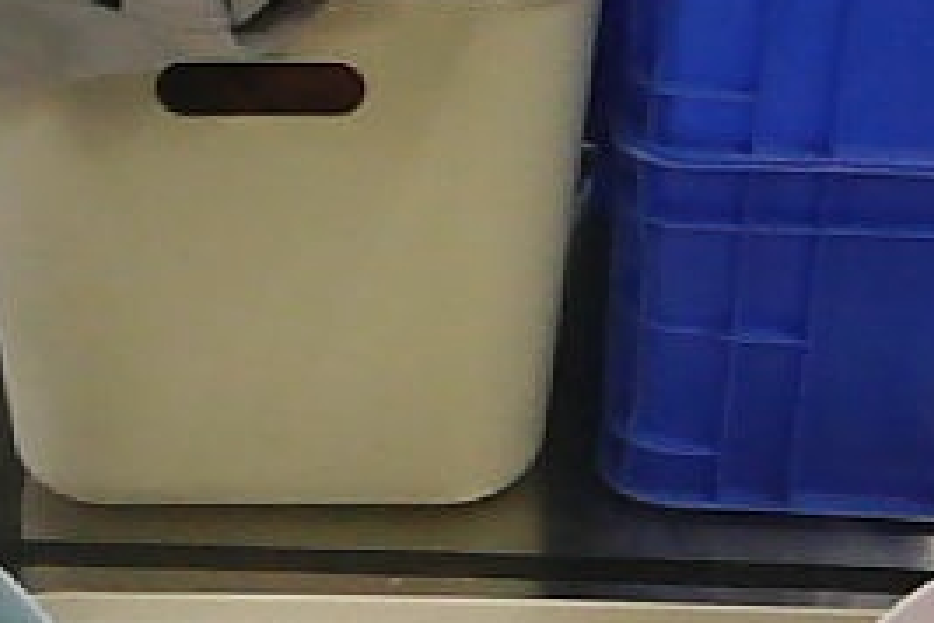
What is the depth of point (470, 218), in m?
0.660
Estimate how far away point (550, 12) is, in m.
0.626
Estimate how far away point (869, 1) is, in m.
0.626
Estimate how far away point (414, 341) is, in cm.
68.6
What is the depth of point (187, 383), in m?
0.697
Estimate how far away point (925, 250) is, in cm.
66.8
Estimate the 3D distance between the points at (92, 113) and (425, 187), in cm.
12.8
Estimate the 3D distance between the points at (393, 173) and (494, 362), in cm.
9.2
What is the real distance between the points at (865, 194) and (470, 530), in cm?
21.5
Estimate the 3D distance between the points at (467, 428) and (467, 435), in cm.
0.3
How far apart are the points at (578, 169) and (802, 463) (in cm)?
16.4
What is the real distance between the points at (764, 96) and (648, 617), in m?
0.201
